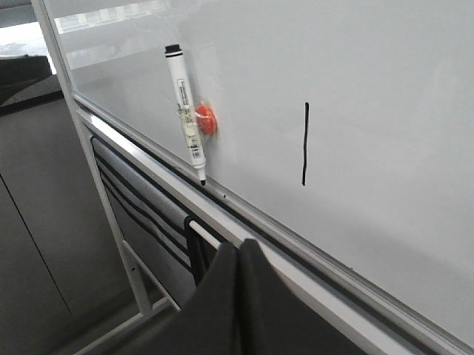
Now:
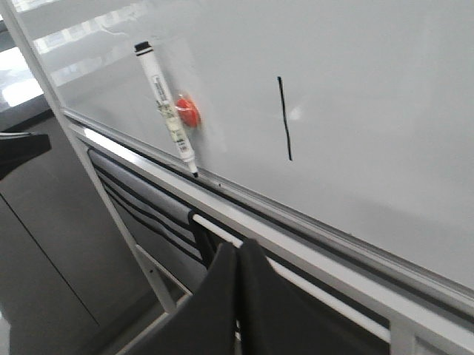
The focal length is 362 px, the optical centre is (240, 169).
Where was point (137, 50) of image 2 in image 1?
[167, 52]
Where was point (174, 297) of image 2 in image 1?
[151, 299]
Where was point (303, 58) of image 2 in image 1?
[336, 89]
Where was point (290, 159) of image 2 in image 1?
[303, 183]
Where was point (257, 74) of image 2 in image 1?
[285, 95]
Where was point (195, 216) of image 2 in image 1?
[191, 222]
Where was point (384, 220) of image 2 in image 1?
[389, 261]
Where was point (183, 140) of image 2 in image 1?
[197, 147]
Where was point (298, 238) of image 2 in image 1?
[296, 263]
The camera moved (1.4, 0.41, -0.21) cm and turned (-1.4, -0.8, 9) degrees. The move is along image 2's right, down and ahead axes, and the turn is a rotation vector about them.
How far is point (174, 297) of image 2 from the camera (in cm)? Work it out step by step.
Match in image 1: (151, 299)
Lens distortion: small
Without the rotation = (151, 299) rotated by (1.4, 0.8, -9) degrees = (178, 301)
Shift in x = 178 - 174 = 4 px, too small to triangulate
Estimated depth: about 124.4 cm
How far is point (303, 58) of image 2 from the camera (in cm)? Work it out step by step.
Match in image 1: (336, 89)
Lens distortion: small
Without the rotation = (336, 89) rotated by (1.4, 0.8, -9) degrees = (327, 65)
Shift in x = 327 - 303 = 24 px
Pixels from centre = 327 - 240 = 87 px
Depth = (focal length * move right - pixels from centre * move ahead) / shift = (362 * 1.4 - 87 * (-0.21)) / 24 = (506.8 - (-18.27)) / 24 = 525.07 / 24 = 21.9 cm
